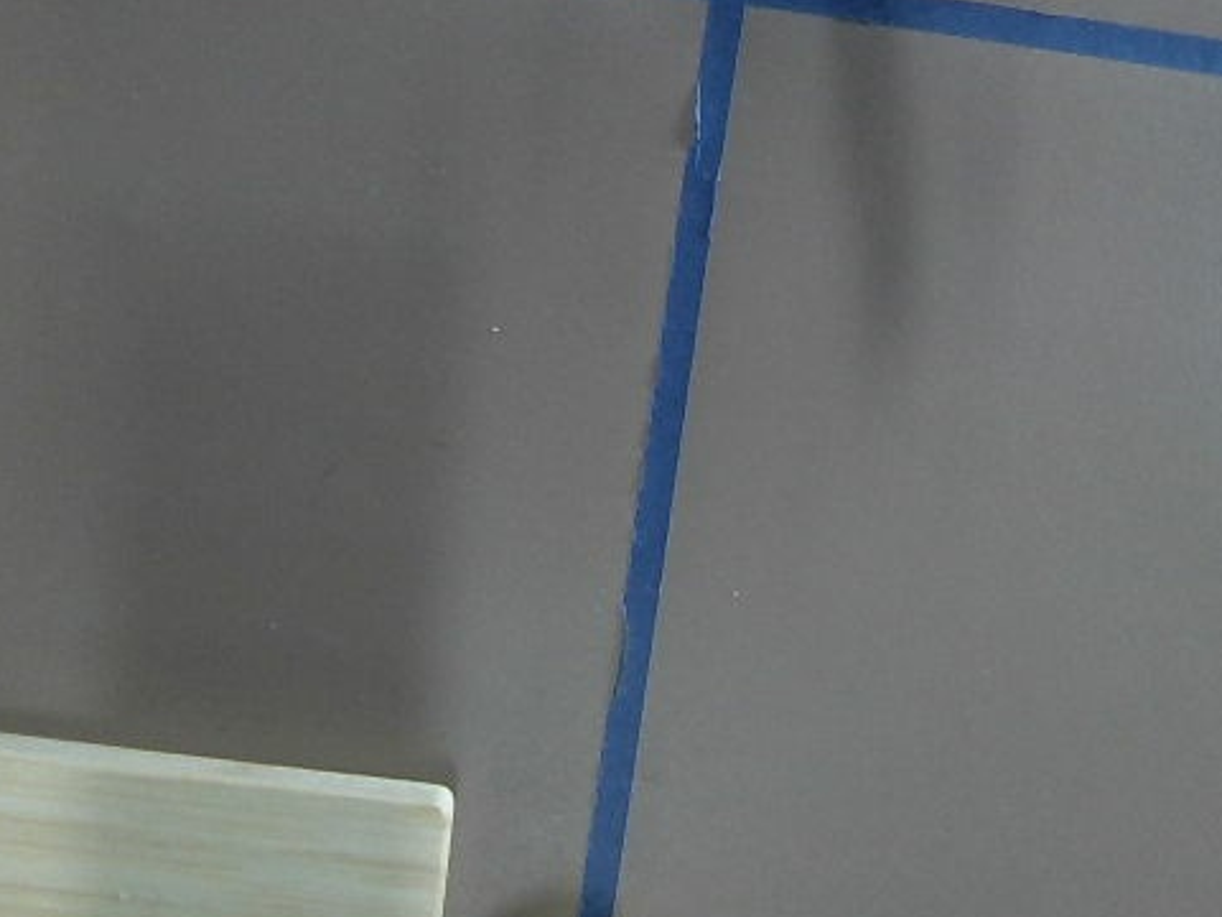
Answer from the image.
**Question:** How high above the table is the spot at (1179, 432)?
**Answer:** 0.0 inches.

